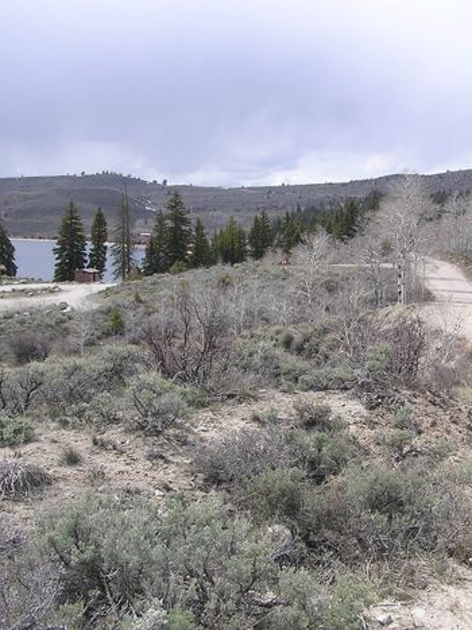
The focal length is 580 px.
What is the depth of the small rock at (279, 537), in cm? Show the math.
Endpoints: (266, 535), (292, 535)
Actual size ≈ 22.0 cm
Size in the image = 292 − 266 = 26 px
Distance from the camera = focal length × actual size / size in the image = 580 × 22.0 / 26 = 490.8 cm
